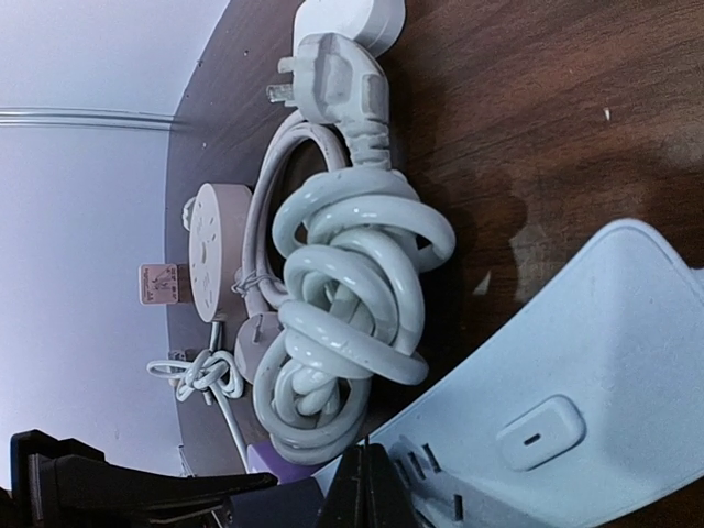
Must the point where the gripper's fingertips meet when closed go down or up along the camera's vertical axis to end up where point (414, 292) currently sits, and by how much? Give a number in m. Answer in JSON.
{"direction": "up", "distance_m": 0.047}

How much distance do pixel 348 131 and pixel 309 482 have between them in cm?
12.4

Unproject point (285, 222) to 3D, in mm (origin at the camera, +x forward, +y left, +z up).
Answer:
(104, 20, 11)

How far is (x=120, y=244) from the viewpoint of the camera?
664mm

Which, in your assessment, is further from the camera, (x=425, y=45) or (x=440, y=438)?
(x=425, y=45)

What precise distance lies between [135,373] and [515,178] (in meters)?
0.796

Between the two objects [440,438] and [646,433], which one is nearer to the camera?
[646,433]

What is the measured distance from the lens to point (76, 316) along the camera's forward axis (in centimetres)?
59.8

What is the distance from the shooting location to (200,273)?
10.26 inches

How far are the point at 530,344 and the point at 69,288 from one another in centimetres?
80.9

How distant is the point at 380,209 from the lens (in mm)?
92

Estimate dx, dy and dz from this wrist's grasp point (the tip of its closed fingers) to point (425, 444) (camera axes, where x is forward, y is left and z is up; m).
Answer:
(-0.010, -0.015, 0.010)

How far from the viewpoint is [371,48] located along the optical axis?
0.130m

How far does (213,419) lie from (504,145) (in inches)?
16.12

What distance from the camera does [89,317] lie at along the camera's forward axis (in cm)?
61.4

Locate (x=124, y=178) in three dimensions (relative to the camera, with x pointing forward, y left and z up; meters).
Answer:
(0.674, 0.494, 0.176)

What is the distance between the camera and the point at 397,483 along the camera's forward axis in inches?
2.79

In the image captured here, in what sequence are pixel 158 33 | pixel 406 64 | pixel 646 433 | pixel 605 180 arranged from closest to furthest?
pixel 646 433, pixel 605 180, pixel 406 64, pixel 158 33

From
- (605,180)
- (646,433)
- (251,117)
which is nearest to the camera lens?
(646,433)

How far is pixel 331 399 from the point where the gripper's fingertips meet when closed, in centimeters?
4.0

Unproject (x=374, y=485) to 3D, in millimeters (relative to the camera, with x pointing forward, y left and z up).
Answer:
(70, -4, -48)

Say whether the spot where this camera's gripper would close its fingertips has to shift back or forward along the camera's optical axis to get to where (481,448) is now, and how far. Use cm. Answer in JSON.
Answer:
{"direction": "back", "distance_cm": 2.4}

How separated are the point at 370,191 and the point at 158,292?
1.716 ft

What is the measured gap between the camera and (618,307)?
48 mm

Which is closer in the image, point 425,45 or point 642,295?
point 642,295

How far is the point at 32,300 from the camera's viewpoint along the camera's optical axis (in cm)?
54.4
